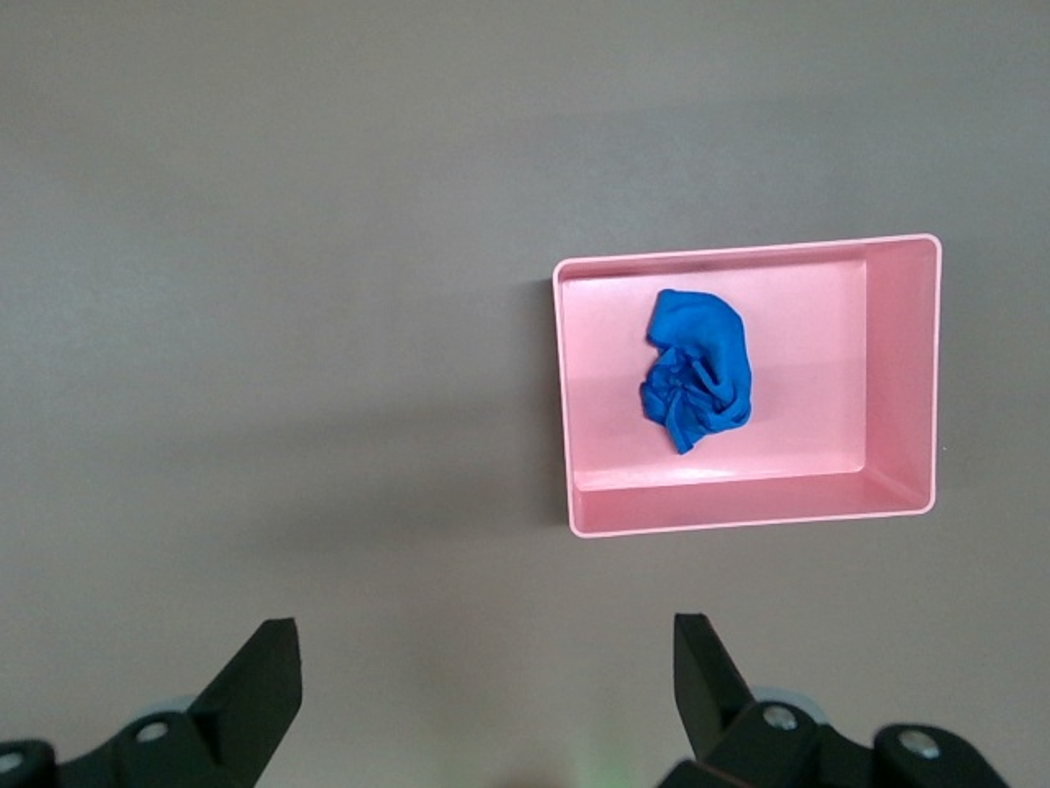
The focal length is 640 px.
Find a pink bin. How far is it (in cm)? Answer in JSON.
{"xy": [837, 444], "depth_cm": 63.8}
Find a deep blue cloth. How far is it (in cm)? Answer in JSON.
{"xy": [698, 384], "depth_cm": 59.9}
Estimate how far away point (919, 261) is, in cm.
53.1
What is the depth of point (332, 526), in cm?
66.0
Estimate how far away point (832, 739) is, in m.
0.10
